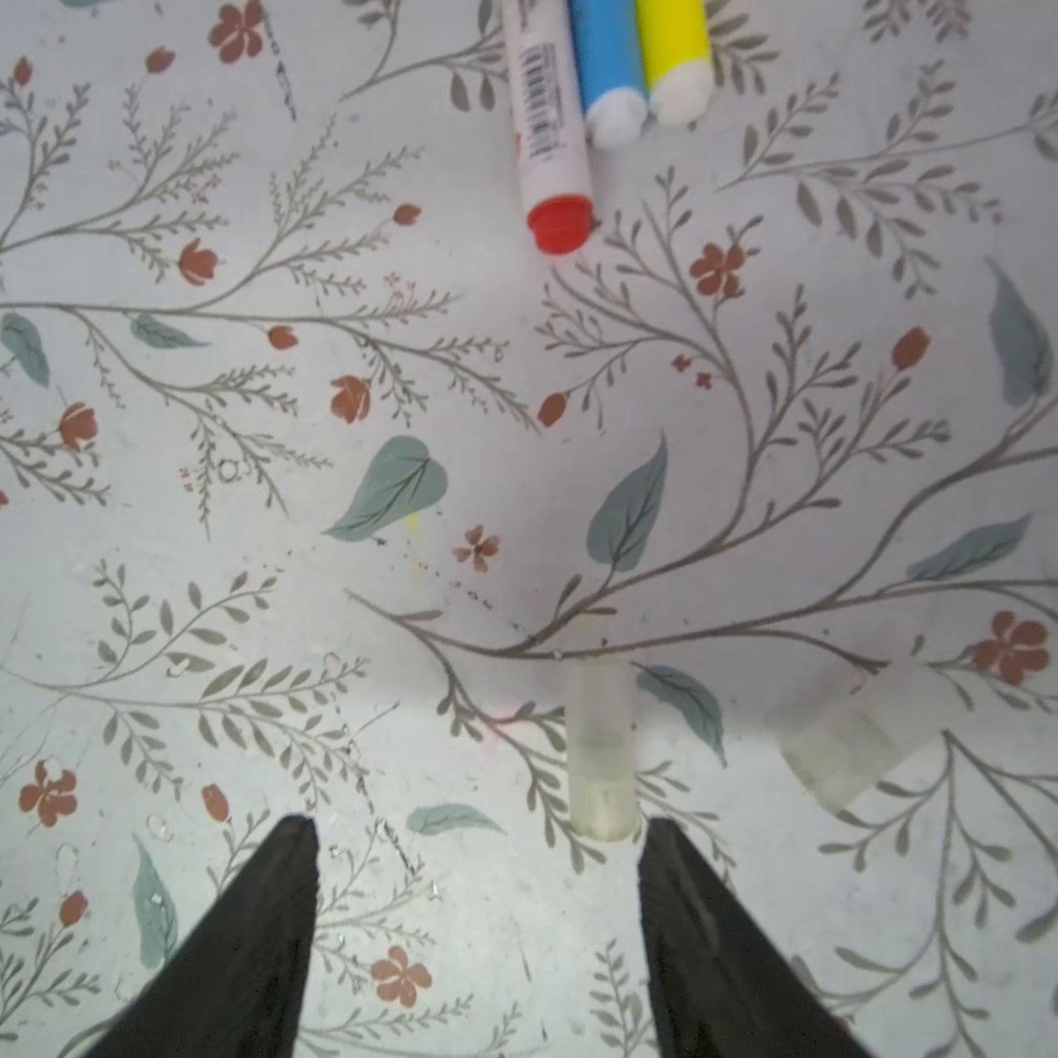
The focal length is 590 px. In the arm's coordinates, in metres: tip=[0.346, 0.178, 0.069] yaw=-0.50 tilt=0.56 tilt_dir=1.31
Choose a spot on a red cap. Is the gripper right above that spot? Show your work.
Red cap: at (557, 222)
Spot straight below the gripper: (503, 746)
Error right in the image ≈ 0.015 m
Error up in the image ≈ 0.116 m
Image right, in the arm's axes = (cos(yaw), sin(yaw)) = (cos(-0.50), sin(-0.50)) = (0.878, -0.479)
Image up, in the arm's axes = (-sin(yaw), cos(yaw)) = (0.479, 0.878)
Move = error right × image right + error up × image up = 0.015 × (0.878, -0.479) + 0.116 × (0.479, 0.878) = (0.069, 0.095) m
Target = tip + move = (0.346, 0.178) + (0.069, 0.095) = (0.415, 0.273) m
Length of the move = √(0.069² + 0.095²) = 0.117 m
Lined up (within 0.02 m)? 0.117 ≥ 0.02, so no
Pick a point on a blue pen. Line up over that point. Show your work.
Blue pen: at (599, 49)
Spot straight below the gripper: (503, 746)
Error right in the image ≈ 0.026 m
Error up in the image ≈ 0.153 m
Image right, in the arm's axes = (cos(yaw), sin(yaw)) = (cos(-0.50), sin(-0.50)) = (0.878, -0.479)
Image up, in the arm's axes = (-sin(yaw), cos(yaw)) = (0.479, 0.878)
Move = error right × image right + error up × image up = 0.026 × (0.878, -0.479) + 0.153 × (0.479, 0.878) = (0.096, 0.122) m
Target = tip + move = (0.346, 0.178) + (0.096, 0.122) = (0.442, 0.300) m
Length of the move = √(0.096² + 0.122²) = 0.155 m
Lined up already (within 0.02 m)? 0.155 ≥ 0.02, so no
